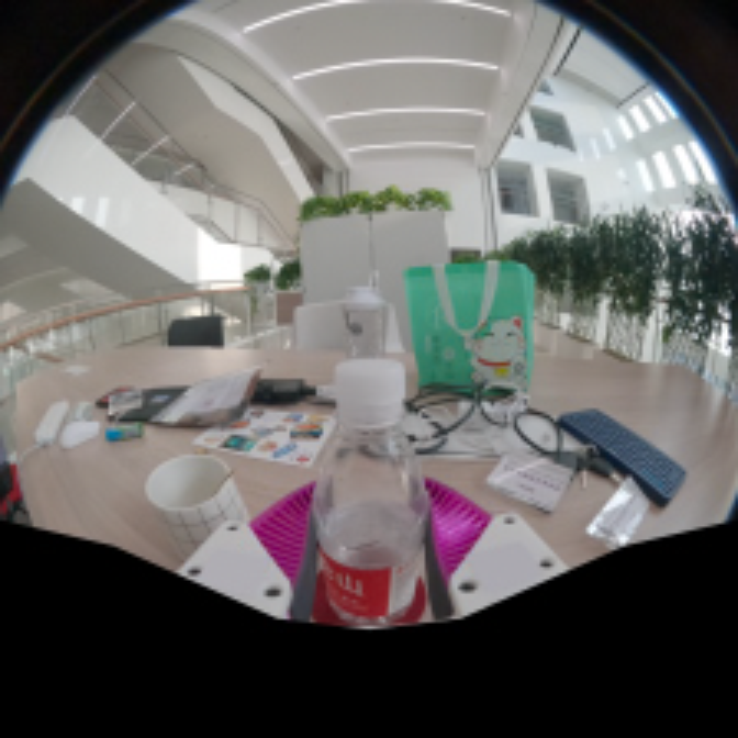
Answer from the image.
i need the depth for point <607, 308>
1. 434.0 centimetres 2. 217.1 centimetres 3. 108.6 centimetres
2
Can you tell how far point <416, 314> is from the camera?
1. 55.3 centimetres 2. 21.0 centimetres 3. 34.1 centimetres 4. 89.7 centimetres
1
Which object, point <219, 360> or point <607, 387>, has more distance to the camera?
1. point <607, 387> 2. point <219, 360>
2
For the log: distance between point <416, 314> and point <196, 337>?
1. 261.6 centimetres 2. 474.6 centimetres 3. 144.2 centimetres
3
